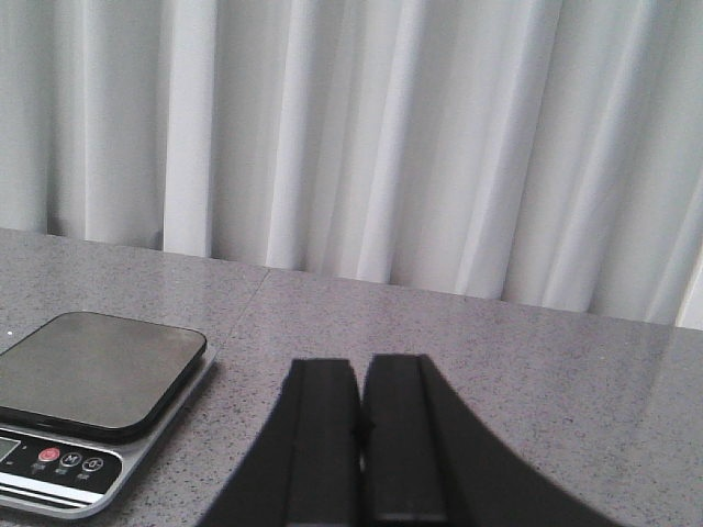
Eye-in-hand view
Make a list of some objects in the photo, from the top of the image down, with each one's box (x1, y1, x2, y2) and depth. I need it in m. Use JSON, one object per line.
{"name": "white curtain", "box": [0, 0, 703, 327], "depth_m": 0.709}
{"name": "digital kitchen scale", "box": [0, 312, 215, 519], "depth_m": 0.382}

